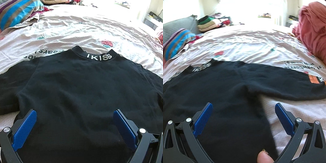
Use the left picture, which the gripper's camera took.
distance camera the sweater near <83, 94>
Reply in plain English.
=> Maybe 0.208 metres.
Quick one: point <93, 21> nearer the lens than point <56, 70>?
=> no
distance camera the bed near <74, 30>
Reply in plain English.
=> The depth is 0.424 metres.
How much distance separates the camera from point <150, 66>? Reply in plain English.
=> 0.342 metres or so.
